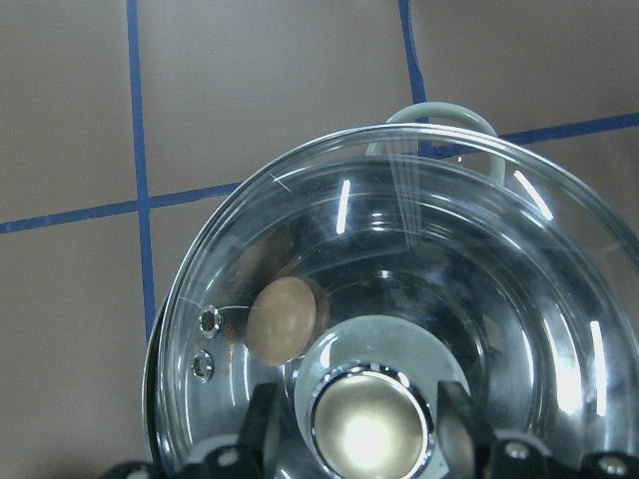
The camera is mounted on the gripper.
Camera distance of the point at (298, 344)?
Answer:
0.285 m
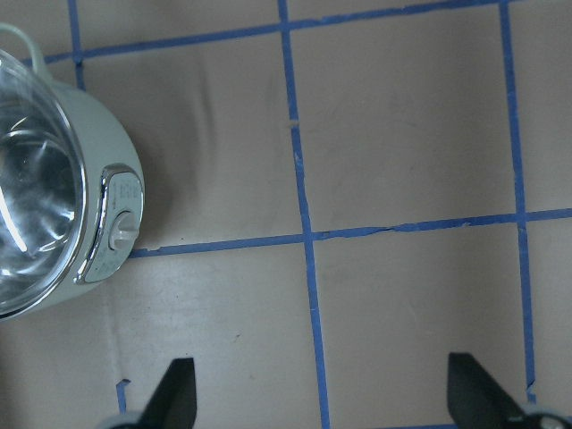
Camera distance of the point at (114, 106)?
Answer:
0.475 m
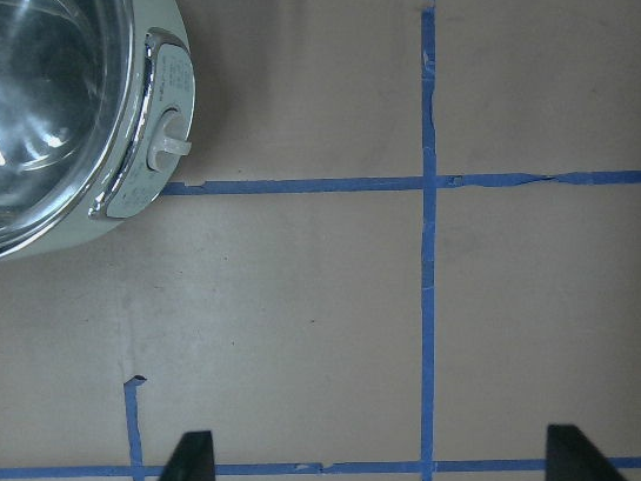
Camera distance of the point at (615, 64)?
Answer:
0.393 m
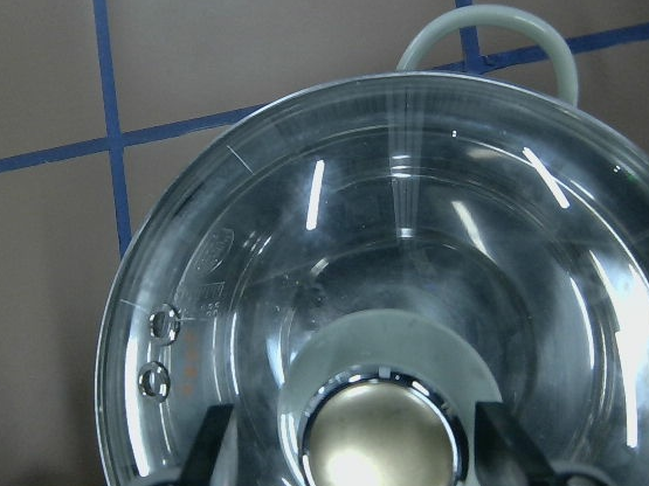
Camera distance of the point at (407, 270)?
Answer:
0.278 m
